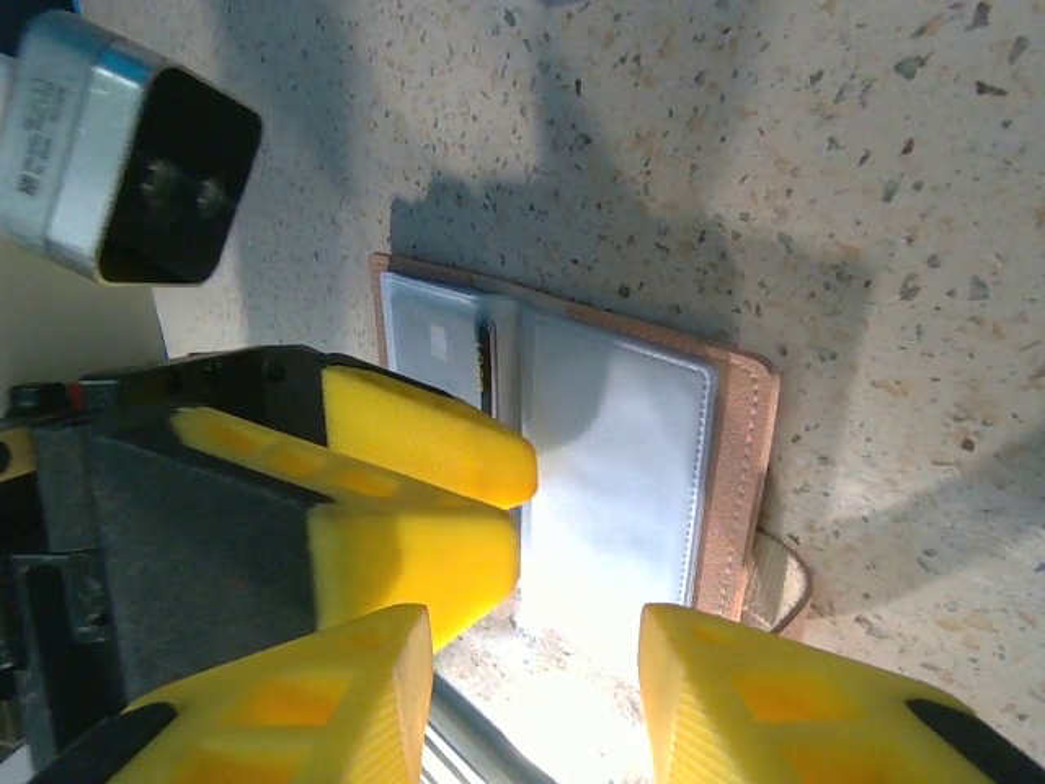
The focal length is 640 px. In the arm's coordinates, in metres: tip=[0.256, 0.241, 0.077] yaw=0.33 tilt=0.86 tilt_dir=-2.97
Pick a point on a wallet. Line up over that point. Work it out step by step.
Wallet: pixel (644, 417)
Going straight down, the gripper lands at: (759, 499)
Error right in the picture: about -0.029 m
Error up in the picture: about 0.011 m
Picture right, in the arm's axes = (cos(yaw), sin(yaw)) = (cos(0.33), sin(0.33)) = (0.946, 0.324)
Picture up, in the arm's axes = (-sin(yaw), cos(yaw)) = (-0.324, 0.946)
Move = error right * picture right + error up * picture up = -0.029 * (0.946, 0.324) + 0.011 * (-0.324, 0.946) = (-0.031, 0.001) m
New position = tip + move = (0.256, 0.241) + (-0.031, 0.001) = (0.225, 0.242) m
Distance to move = sqrt((-0.031)^2 + 0.001^2) = 0.031 m
Lined up before moving (within 0.02 m)? 0.031 >= 0.02, so no
